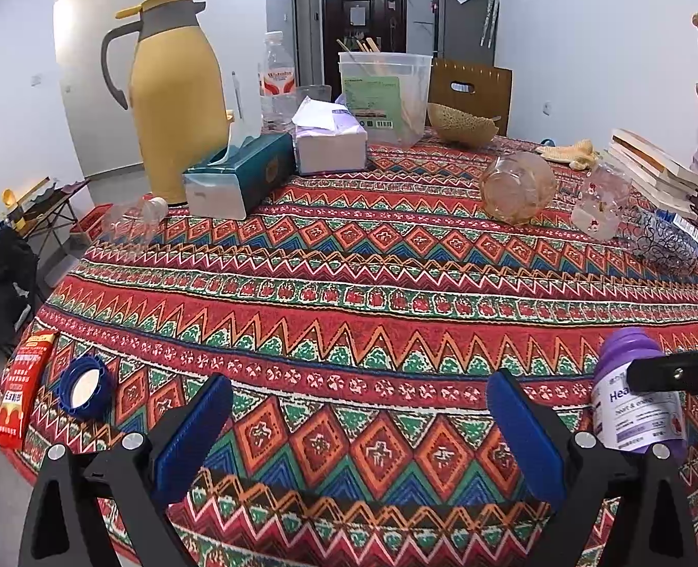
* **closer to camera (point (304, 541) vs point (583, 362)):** Point (304, 541)
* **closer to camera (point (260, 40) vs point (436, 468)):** Point (436, 468)
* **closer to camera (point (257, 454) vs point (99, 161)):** Point (257, 454)
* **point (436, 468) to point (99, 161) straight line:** 399.3 cm
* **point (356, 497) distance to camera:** 13.9 cm
